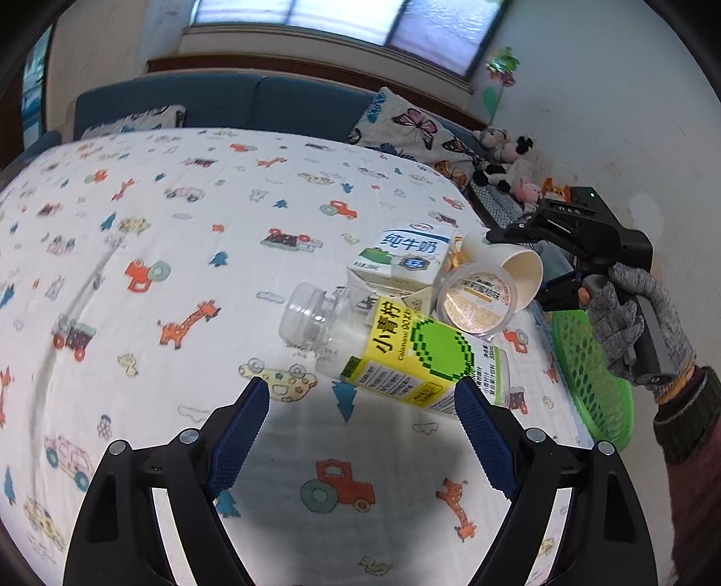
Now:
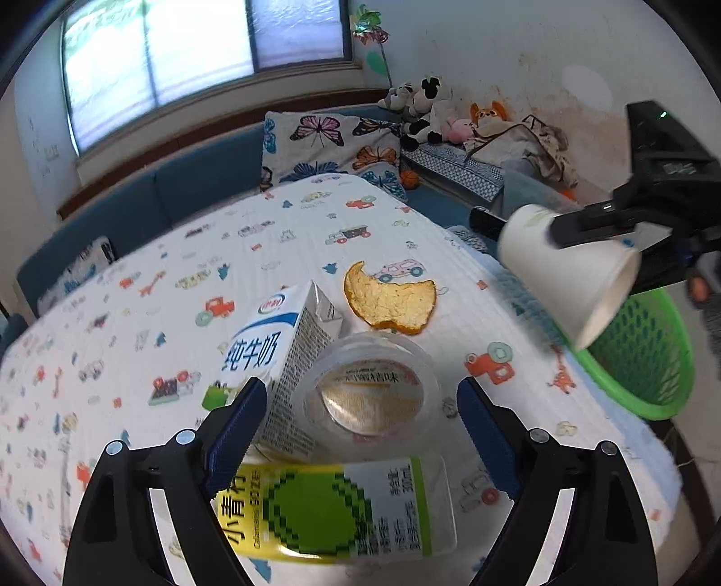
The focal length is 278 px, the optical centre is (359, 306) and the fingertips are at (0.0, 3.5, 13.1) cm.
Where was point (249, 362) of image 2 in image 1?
[410, 248]
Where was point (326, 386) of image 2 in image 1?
[453, 286]
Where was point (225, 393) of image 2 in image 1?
[388, 256]
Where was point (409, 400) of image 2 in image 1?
[496, 315]
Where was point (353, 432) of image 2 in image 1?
[453, 323]
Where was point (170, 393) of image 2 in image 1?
[288, 244]
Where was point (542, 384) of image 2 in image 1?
[540, 368]
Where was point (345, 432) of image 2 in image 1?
[449, 320]
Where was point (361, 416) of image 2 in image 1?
[461, 315]
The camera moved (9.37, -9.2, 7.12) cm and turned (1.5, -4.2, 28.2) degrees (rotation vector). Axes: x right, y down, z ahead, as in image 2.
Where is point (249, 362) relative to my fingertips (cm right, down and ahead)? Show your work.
Match in image 1: (410, 248)
Lens distortion: small
With the camera's turn undone = (410, 248) rotated by (-1.5, 4.2, -28.2) degrees = (398, 232)
Parallax in x = 398 - 249 = 149 px
Pixels from centre = 398 - 359 = 39 px
Depth = (focal length * move right - pixels from centre * move ahead) / parallax = (278 * 9.37 - 39 * 7.12) / 149 = (2604.86 - 277.68) / 149 = 2327.18 / 149 = 15.6 cm
Right of the camera ≈ -6.6 cm
Down from the camera ≈ 3.4 cm
Offset = (right, down, depth) - fingertips = (-6.6, 3.4, 15.6) - (0.0, 3.5, 13.1) = (-6.6, -0.1, 2.5) cm
Between the fingers? no
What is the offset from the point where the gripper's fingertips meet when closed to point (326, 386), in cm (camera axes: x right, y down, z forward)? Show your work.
Match in image 1: (453, 286)
Lens distortion: small
With the camera's turn undone = (453, 286) rotated by (-1.5, 4.2, -28.2) degrees = (456, 245)
Parallax in y = 245 - 386 = -141 px
Pixels from centre = 245 - 306 = -61 px
Depth = (focal length * move down - pixels from centre * move ahead) / parallax = (278 * (-9.2) - (-61) * 7.12) / (-141) = (-2557.6 - (-434.32)) / (-141) = -2123.28 / (-141) = 15.1 cm
Right of the camera ≈ -1.9 cm
Down from the camera ≈ 4.5 cm
Offset = (right, down, depth) - fingertips = (-1.9, 4.5, 15.1) - (0.0, 3.5, 13.1) = (-1.9, 1.0, 2.0) cm
Between the fingers? no
